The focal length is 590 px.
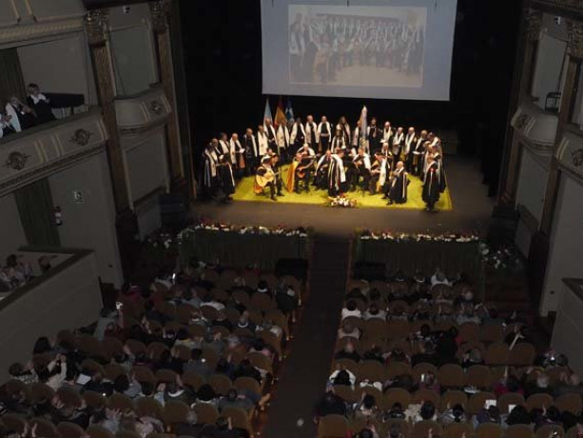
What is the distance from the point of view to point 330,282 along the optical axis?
50.1ft

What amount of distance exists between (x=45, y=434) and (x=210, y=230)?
7325mm

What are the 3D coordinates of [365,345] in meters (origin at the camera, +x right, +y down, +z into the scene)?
(1.49, 2.52, 11.63)

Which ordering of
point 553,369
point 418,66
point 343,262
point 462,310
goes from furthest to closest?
1. point 418,66
2. point 343,262
3. point 462,310
4. point 553,369

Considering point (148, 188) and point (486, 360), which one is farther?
point (148, 188)

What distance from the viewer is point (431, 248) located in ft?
49.4

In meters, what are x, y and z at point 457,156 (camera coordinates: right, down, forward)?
(6.46, -2.41, 22.30)

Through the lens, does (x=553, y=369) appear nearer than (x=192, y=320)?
Yes

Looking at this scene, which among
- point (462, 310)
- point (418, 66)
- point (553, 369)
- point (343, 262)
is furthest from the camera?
point (418, 66)

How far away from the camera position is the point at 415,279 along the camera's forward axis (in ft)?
46.9

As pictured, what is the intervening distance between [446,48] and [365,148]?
419cm

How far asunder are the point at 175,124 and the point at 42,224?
4.88m

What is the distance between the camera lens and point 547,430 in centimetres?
881

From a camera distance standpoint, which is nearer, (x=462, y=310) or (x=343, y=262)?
(x=462, y=310)

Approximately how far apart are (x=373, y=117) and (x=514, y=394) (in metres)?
14.3

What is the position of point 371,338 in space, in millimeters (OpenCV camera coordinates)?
(1645, 2449, 11924)

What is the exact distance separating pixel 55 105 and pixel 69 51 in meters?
1.30

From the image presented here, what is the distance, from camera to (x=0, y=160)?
1213 cm

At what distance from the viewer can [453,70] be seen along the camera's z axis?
66.8 feet

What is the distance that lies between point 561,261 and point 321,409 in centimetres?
699

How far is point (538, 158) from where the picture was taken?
14359 millimetres

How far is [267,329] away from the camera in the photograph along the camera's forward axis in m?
12.1

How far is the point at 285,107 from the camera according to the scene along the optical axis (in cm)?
2263
